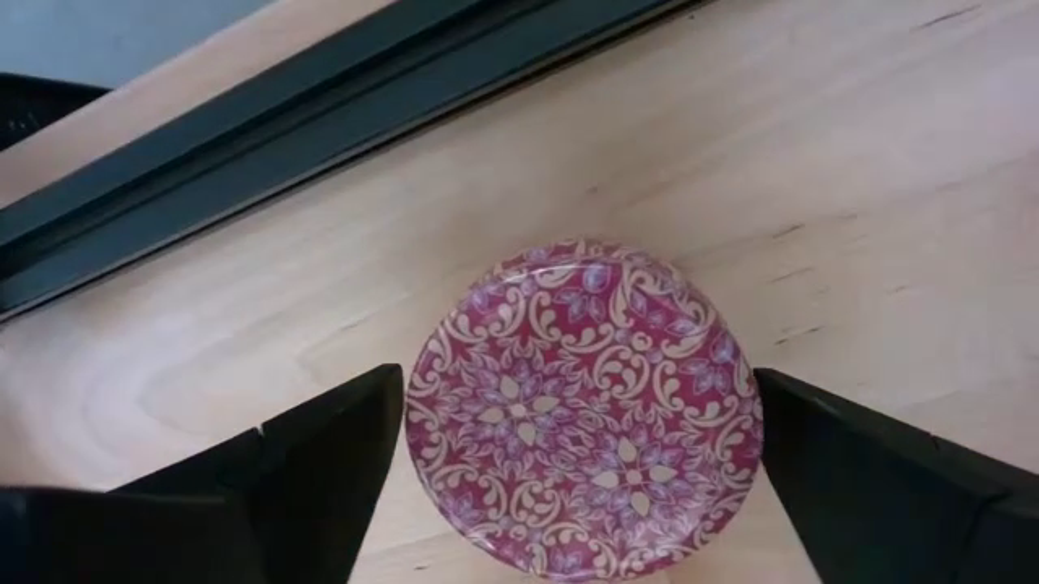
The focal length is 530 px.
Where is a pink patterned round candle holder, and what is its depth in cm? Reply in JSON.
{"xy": [582, 419], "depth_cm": 8.9}
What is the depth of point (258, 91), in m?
0.105
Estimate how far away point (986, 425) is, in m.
0.121
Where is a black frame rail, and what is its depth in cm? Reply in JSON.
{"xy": [431, 55], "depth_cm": 10.2}
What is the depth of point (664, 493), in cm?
9.0
